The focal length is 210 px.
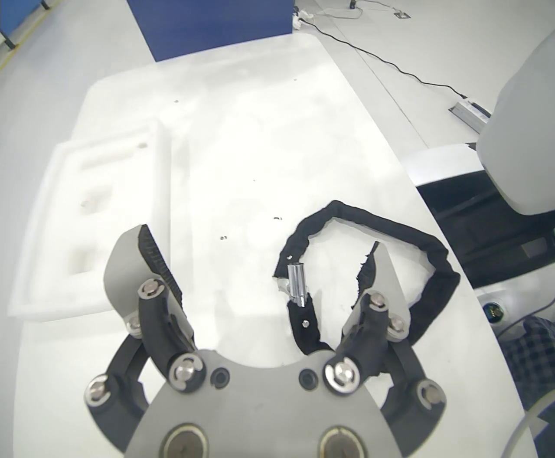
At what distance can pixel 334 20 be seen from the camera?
5.522 ft

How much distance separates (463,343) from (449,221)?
0.525 metres

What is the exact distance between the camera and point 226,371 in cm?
6.1

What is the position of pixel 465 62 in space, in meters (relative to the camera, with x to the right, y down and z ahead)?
(1.485, -1.261, 1.360)

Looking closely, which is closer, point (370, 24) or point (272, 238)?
point (272, 238)

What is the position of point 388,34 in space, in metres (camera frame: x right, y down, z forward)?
(0.996, -1.609, 1.549)

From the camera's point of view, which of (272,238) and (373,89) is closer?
(272,238)

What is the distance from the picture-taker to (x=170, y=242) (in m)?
0.296

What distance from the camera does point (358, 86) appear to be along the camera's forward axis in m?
1.327

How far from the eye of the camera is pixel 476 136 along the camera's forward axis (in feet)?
3.556

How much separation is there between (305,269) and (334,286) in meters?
0.040

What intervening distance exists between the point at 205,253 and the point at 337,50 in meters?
1.982

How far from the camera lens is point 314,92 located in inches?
15.89

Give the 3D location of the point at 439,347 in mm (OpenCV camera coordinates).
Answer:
(191, 126, 215)

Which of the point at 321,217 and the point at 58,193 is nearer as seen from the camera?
the point at 321,217

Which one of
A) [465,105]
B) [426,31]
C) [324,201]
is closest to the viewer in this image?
[324,201]

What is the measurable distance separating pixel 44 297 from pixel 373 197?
457mm

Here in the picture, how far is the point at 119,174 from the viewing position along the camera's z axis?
317 mm

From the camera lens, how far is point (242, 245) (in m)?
0.284

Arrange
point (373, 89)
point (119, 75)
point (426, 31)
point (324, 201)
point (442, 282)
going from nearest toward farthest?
point (442, 282) < point (324, 201) < point (119, 75) < point (373, 89) < point (426, 31)

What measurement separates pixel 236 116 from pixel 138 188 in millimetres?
227

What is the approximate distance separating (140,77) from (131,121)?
0.170m

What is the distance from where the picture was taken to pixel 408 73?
4.406ft
